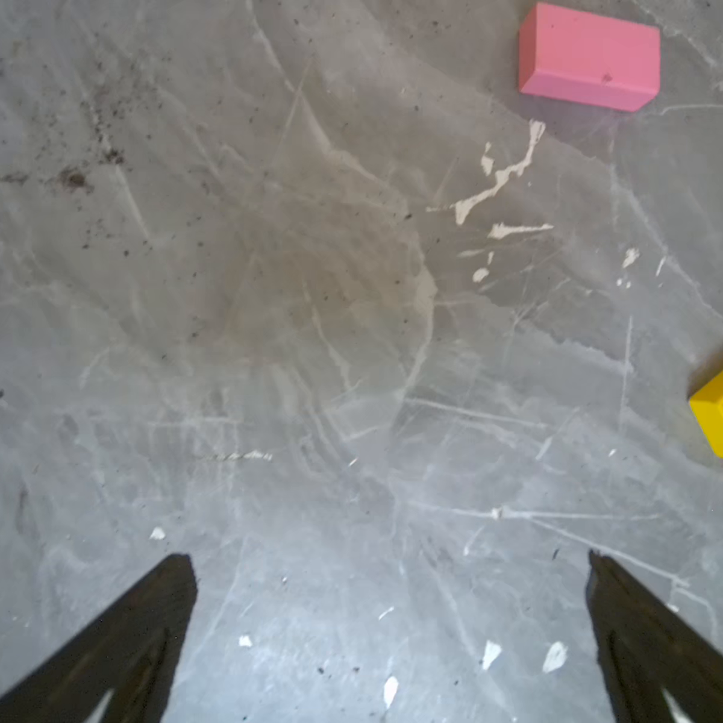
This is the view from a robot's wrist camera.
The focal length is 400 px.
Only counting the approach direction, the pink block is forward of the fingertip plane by 14 cm.
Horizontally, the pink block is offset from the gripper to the right.
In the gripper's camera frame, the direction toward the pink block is up.
